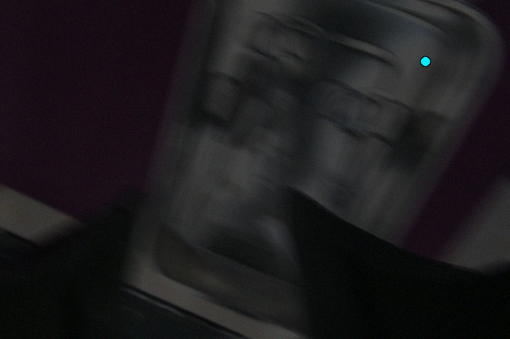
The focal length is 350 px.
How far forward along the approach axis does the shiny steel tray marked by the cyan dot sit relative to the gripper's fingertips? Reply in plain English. Still 10.4 cm.
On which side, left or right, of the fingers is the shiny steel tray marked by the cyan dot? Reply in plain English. Pretty sure it's right.
